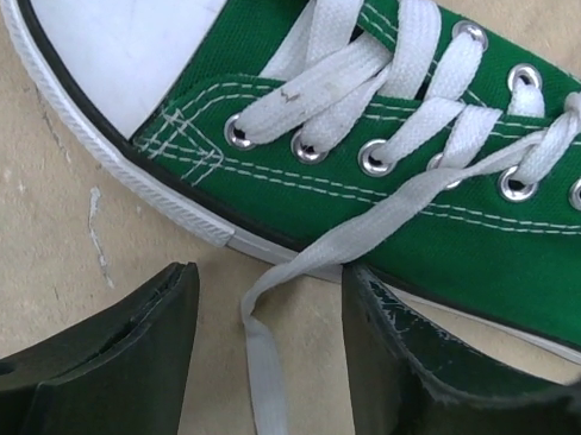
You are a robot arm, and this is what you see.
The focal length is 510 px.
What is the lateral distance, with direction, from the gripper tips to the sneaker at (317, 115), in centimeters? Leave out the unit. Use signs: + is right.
1.3

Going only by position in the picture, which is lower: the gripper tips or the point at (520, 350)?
the point at (520, 350)

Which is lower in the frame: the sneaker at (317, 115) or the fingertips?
the fingertips

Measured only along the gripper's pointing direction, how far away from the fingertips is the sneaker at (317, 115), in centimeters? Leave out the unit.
1.4

